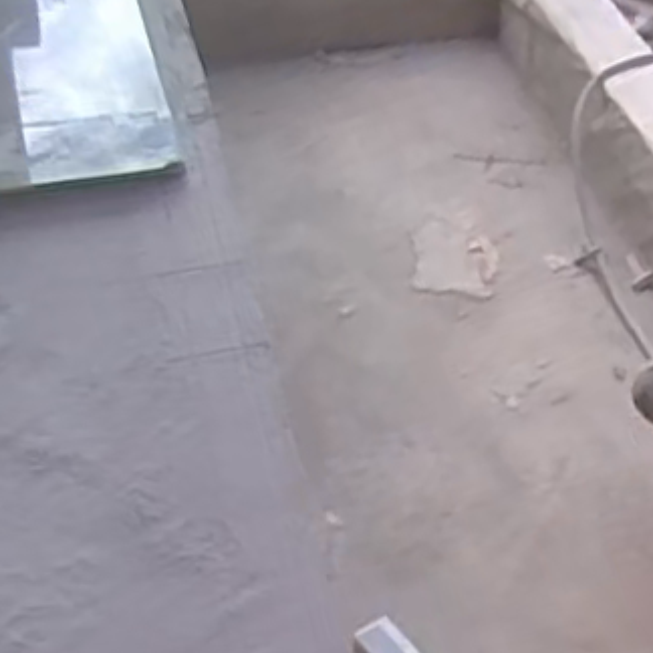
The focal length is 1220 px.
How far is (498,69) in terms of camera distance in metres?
2.593

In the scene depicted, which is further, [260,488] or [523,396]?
[523,396]

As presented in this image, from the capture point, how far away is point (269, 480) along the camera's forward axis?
2.033ft

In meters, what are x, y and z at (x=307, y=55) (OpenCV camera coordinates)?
(-0.040, -0.557, 2.539)

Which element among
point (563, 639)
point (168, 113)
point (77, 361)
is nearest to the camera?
point (77, 361)

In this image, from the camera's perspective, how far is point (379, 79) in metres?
2.502

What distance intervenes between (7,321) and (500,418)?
1162 millimetres

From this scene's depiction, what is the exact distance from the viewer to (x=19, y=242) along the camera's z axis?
784mm

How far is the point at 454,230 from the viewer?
2.177 metres

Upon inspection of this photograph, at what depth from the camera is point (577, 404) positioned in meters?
1.790

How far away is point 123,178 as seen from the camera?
2.719 ft

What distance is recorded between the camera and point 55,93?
86.1cm

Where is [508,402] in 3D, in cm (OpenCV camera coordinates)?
(27.2, 11.3, 182.0)

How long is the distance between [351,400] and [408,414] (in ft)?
0.291

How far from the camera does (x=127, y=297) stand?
74.4cm

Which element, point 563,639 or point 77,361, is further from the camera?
point 563,639

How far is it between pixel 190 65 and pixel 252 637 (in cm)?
54.8

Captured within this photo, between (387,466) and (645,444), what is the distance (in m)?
0.362

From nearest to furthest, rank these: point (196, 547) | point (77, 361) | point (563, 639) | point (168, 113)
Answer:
point (196, 547)
point (77, 361)
point (168, 113)
point (563, 639)

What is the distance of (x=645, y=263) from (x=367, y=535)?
0.733 m

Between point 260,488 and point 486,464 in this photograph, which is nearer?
point 260,488

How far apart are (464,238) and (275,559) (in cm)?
161.3

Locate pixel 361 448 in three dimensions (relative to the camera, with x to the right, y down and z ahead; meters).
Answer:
(0.051, 0.176, 1.752)
